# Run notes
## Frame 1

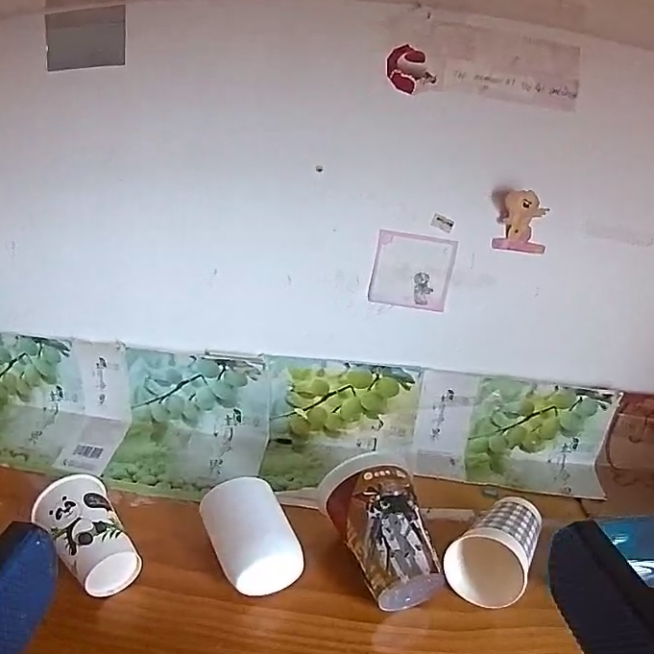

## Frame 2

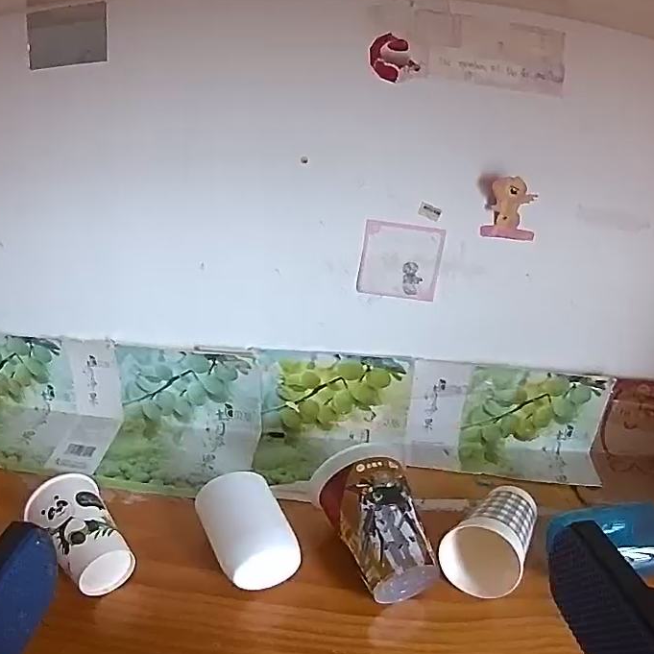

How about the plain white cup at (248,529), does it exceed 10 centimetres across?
No.
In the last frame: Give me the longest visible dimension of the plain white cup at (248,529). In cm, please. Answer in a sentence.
That's around 10.3 centimetres.
